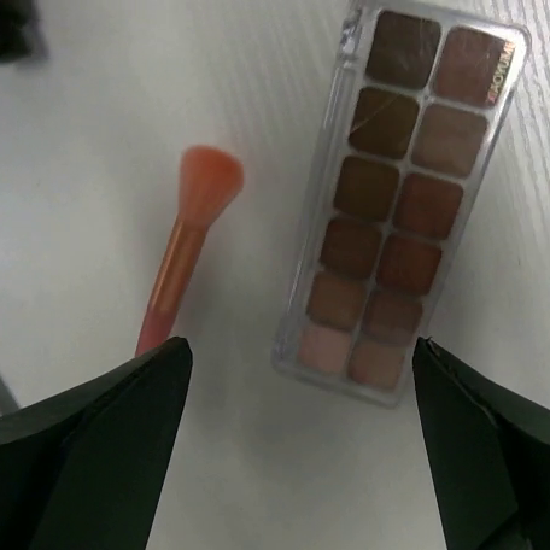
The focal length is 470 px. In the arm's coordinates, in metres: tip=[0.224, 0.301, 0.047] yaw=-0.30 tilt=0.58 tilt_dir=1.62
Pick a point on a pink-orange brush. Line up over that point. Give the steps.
Pink-orange brush: pixel (209, 174)
Where the gripper would land: (321, 315)
Gap right in the picture ≈ -0.039 m
Gap up in the picture ≈ 0.050 m
Picture right, in the arm's axes = (cos(yaw), sin(yaw)) = (cos(-0.30), sin(-0.30)) = (0.955, -0.296)
Picture up, in the arm's axes = (-sin(yaw), cos(yaw)) = (0.296, 0.955)
Move = gap right × picture right + gap up × picture up = -0.039 × (0.955, -0.296) + 0.050 × (0.296, 0.955) = (-0.022, 0.059) m
Target = tip + move = (0.224, 0.301) + (-0.022, 0.059) = (0.202, 0.360) m
Length of the move = √((-0.022)² + 0.059²) = 0.063 m
Lined up before moving (within 0.02 m)? 0.063 ≥ 0.02, so no
